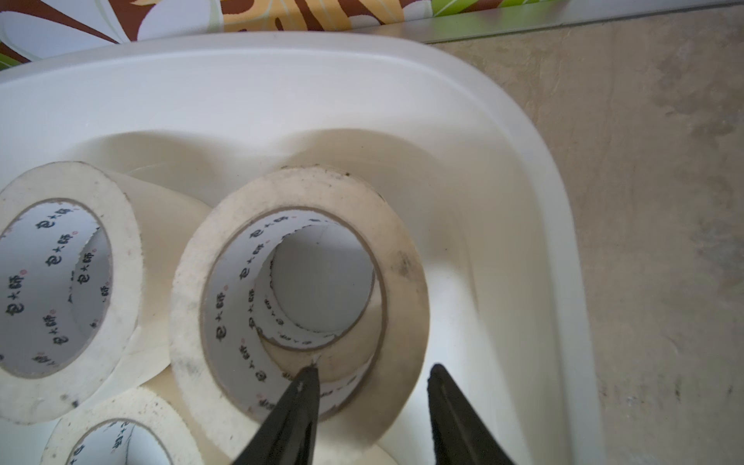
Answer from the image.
depth of the tape roll @ (73, 322) (cm) ... 16.2
left/right shift for the tape roll @ (73, 322) (cm; use signs: + is right) ... -18.6
